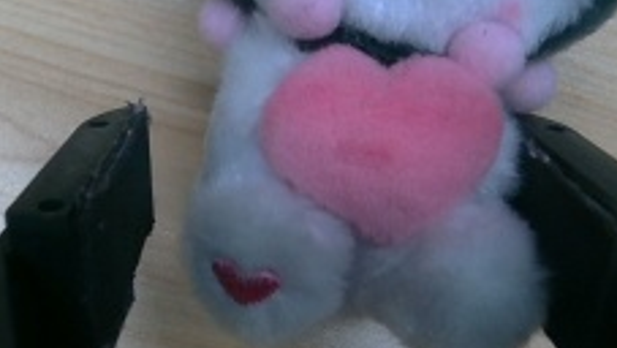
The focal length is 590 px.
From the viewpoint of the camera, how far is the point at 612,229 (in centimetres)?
7.1

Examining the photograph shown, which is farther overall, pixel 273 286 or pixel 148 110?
pixel 148 110

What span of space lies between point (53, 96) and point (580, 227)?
0.096 m

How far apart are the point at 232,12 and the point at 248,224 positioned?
3.0cm

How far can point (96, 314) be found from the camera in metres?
0.072

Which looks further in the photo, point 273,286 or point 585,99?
point 585,99

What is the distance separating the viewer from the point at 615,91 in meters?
0.132

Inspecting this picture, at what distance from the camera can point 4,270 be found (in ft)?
0.208

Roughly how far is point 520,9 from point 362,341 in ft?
0.252

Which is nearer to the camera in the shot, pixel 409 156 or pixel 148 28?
pixel 409 156

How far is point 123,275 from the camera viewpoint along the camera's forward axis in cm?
8.4

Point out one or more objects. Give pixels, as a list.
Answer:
- small plush toy (387, 74)

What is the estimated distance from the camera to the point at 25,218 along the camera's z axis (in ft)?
0.212

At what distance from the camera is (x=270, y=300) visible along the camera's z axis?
75 millimetres

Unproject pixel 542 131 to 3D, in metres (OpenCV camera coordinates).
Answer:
(0.035, -0.006, 0.090)

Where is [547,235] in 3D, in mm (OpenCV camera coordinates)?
(32, 8, 83)

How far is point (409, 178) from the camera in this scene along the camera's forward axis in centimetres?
7.0

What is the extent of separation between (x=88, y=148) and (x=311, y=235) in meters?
0.034
